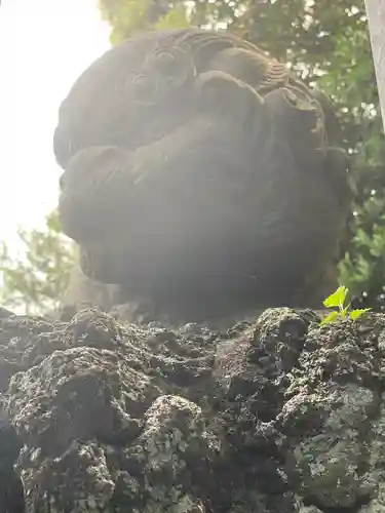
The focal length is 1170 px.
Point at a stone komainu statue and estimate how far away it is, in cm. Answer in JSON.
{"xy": [202, 174], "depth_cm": 175.6}
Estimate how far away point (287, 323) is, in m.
1.42
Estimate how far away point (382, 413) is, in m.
1.35
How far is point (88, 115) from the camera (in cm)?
188.6
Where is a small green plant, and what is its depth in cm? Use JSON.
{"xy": [341, 307], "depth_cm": 147.9}
